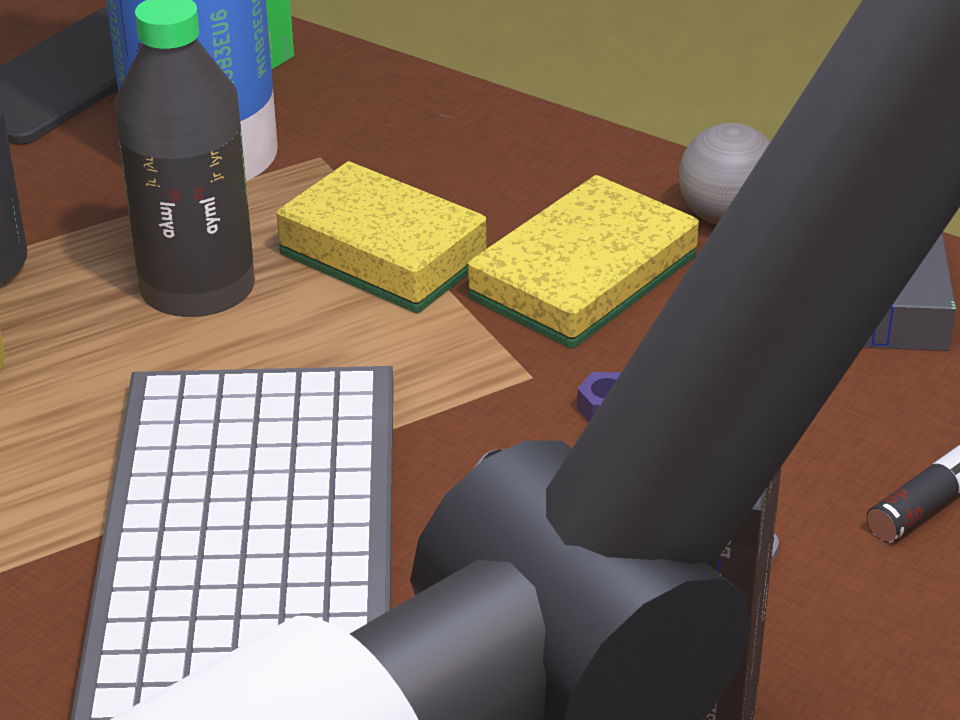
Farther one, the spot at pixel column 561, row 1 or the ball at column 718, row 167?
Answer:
The spot at pixel column 561, row 1.
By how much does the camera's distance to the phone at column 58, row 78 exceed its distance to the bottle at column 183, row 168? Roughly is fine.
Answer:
Roughly 239 mm.
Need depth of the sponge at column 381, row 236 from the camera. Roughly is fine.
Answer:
Roughly 1089 mm.
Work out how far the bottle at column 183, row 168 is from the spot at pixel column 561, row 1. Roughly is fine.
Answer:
Roughly 1998 mm.
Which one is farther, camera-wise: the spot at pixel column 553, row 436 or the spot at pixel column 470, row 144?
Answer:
The spot at pixel column 470, row 144.
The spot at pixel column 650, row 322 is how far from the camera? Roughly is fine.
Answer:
Roughly 1077 mm.
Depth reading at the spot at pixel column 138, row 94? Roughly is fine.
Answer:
Roughly 1016 mm.
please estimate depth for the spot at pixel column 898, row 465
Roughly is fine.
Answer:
Roughly 984 mm.
